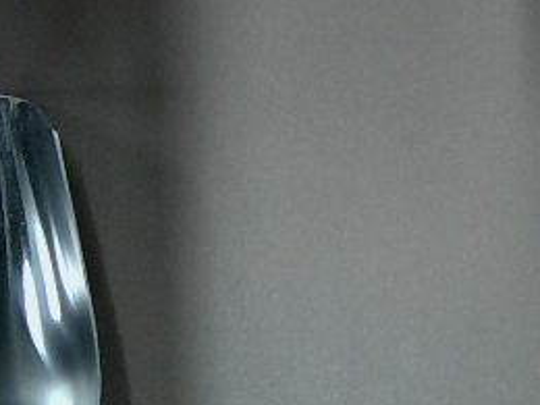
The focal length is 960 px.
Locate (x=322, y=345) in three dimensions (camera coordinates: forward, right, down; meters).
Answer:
(0.354, 0.020, 0.052)

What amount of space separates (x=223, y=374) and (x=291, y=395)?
0.086ft

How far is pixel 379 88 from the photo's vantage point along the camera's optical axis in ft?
1.117

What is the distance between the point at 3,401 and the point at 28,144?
0.287 ft

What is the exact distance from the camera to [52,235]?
34.0 cm

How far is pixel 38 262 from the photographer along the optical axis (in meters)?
0.339

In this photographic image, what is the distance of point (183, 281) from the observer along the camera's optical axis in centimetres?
35.5

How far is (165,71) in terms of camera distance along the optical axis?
0.346 m

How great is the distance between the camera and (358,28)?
33.8 cm

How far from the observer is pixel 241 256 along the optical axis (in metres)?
0.352

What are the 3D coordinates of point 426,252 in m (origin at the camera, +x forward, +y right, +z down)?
(0.346, 0.057, 0.018)

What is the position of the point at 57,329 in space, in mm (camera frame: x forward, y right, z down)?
(339, -72, 43)

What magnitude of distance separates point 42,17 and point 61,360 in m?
0.120

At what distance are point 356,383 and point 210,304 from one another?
60 millimetres

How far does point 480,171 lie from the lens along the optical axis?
34.1 centimetres

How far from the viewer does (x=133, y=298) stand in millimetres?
357
